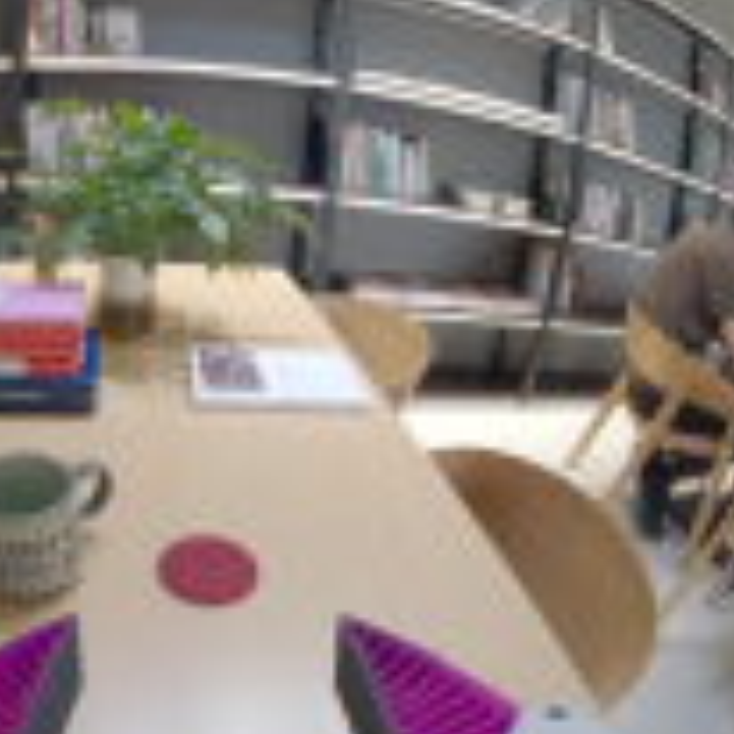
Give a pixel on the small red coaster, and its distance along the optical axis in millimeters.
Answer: (203, 566), 508 mm
